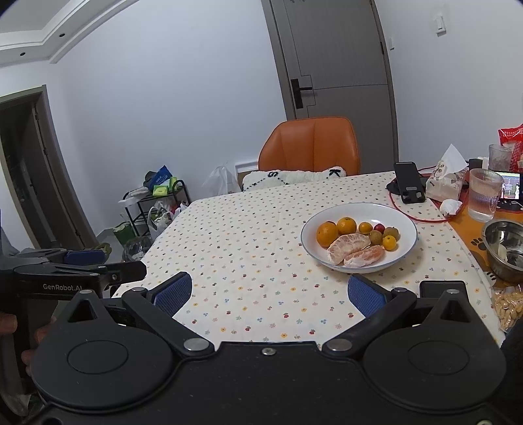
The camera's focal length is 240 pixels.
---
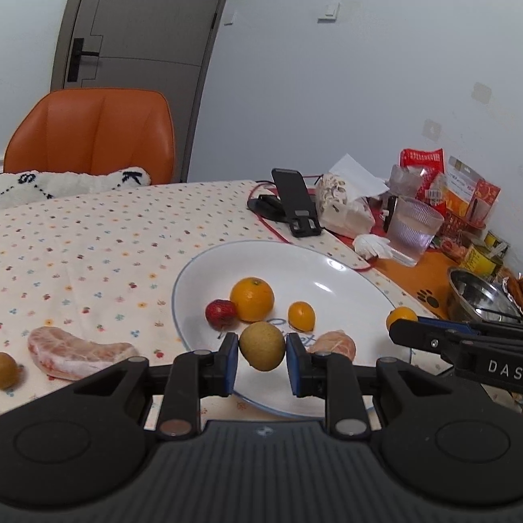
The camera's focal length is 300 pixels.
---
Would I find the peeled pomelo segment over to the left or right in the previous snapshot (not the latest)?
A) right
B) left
A
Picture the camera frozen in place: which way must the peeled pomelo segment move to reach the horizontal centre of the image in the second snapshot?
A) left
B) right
B
